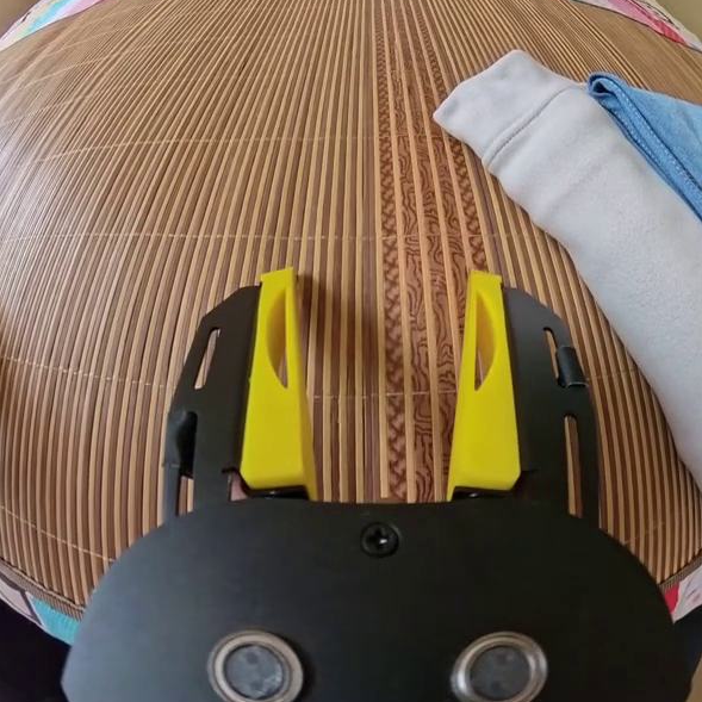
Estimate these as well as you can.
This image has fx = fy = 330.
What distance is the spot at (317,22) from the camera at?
22.1 centimeters
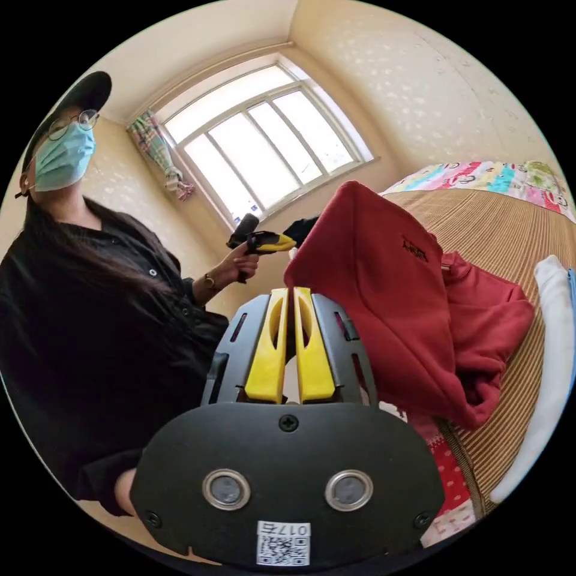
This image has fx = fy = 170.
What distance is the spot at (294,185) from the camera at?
148.9 centimeters
